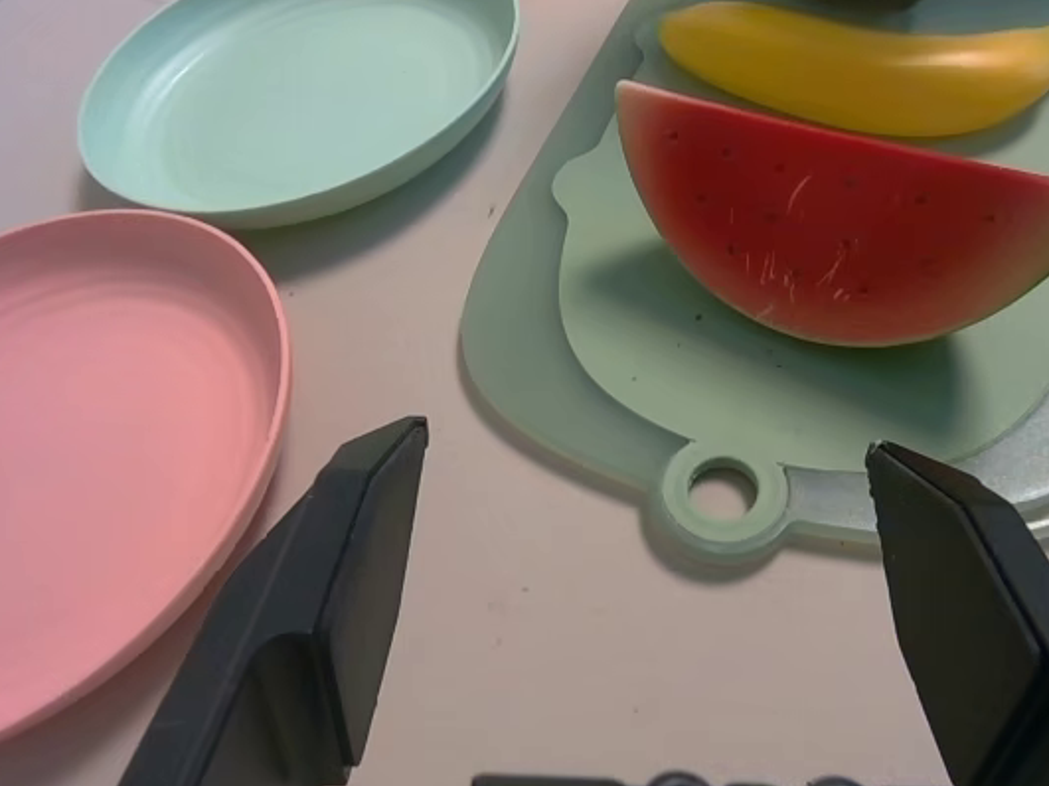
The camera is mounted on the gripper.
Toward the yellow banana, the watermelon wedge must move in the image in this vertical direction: up.
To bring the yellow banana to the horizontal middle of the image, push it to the left.
